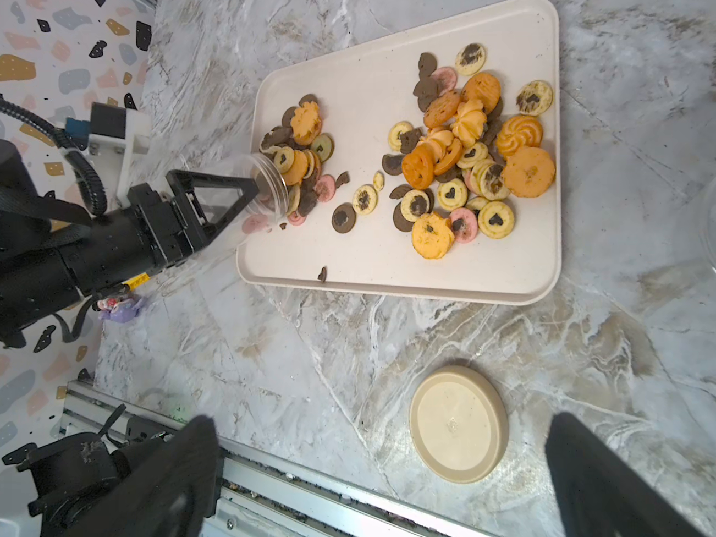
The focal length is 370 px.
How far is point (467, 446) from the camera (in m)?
0.300
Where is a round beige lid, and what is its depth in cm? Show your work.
Location: (458, 421)
Opposite edges: (416, 449), (500, 400)
Apparent size = √((500 - 416)² + (449 - 400)²) = 97 px
True size ≈ 8.4 cm
Distance = focal length × true size / apparent size = 370 × 8.4 / 97 = 32.0 cm
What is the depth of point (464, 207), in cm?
34.7
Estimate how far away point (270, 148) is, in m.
0.451
